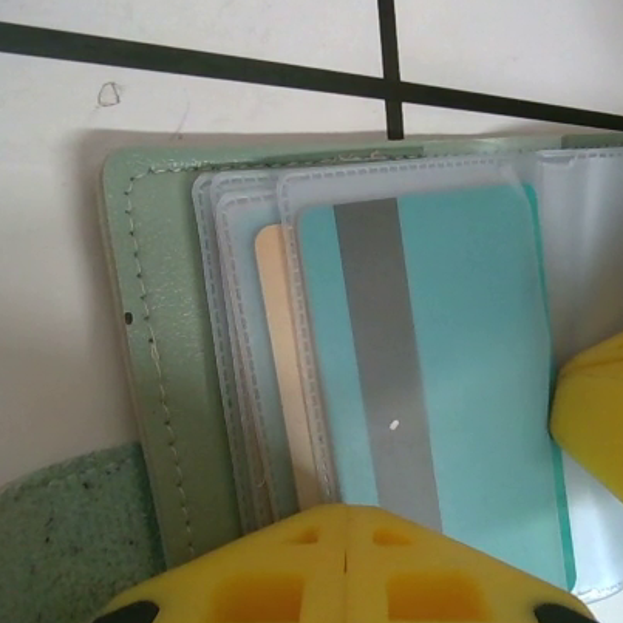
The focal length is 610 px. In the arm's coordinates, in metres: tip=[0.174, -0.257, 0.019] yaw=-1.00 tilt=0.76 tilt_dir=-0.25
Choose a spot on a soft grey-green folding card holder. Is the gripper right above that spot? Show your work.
Soft grey-green folding card holder: pixel (163, 387)
Where the gripper would land: (307, 517)
Gap right in the image ≈ -0.026 m
Gap up in the image ≈ 0.024 m
Image right, in the arm's axes = (cos(yaw), sin(yaw)) = (cos(-1.00), sin(-1.00)) = (0.540, -0.841)
Image up, in the arm's axes = (-sin(yaw), cos(yaw)) = (0.841, 0.540)
Move = gap right · image right + gap up · image up = -0.026 · (0.540, -0.841) + 0.024 · (0.841, 0.540) = (0.006, 0.035) m
New position = tip + move = (0.174, -0.257) + (0.006, 0.035) = (0.180, -0.222) m
Distance to move = √(0.006² + 0.035²) = 0.036 m
Lined up (within 0.02 m)? 0.036 ≥ 0.02, so no
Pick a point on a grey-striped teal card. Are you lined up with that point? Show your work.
Grey-striped teal card: pixel (480, 356)
Where the gripper would land: (307, 517)
Gap right in the image ≈ 0.030 m
Gap up in the image ≈ 0.027 m
Image right, in the arm's axes = (cos(yaw), sin(yaw)) = (cos(-1.00), sin(-1.00)) = (0.540, -0.841)
Image up, in the arm's axes = (-sin(yaw), cos(yaw)) = (0.841, 0.540)
Move = gap right · image right + gap up · image up = 0.030 · (0.540, -0.841) + 0.027 · (0.841, 0.540) = (0.039, -0.011) m
New position = tip + move = (0.174, -0.257) + (0.039, -0.011) = (0.213, -0.268) m
Distance to move = √(0.039² + (-0.011)²) = 0.041 m
Lined up (within 0.02 m)? 0.041 ≥ 0.02, so no
